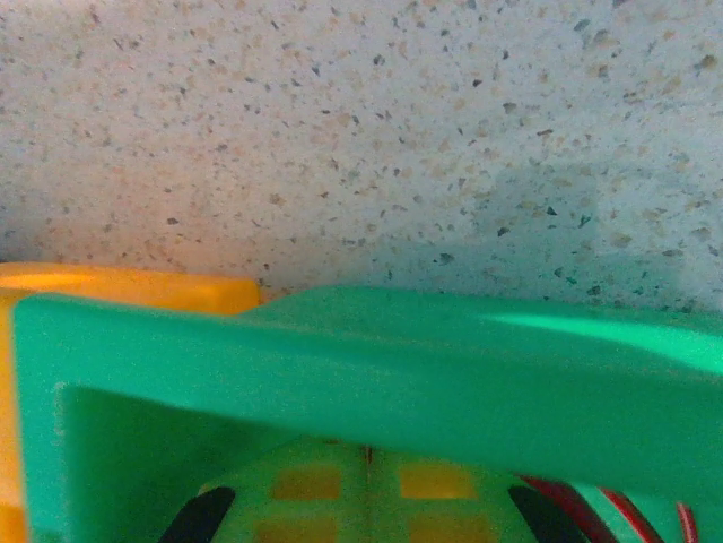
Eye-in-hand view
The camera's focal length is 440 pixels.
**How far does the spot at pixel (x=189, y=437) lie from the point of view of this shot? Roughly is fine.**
8 cm

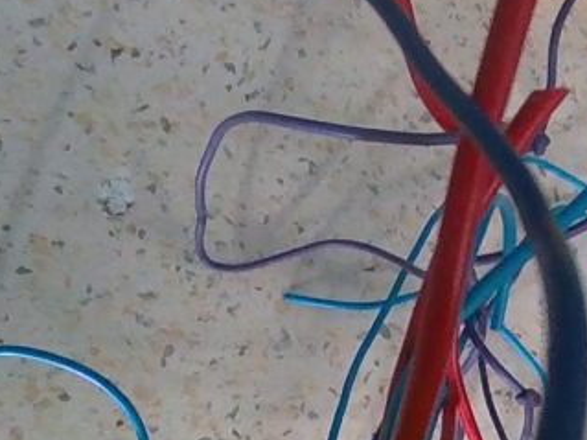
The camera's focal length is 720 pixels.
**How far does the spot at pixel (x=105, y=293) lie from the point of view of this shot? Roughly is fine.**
16 cm

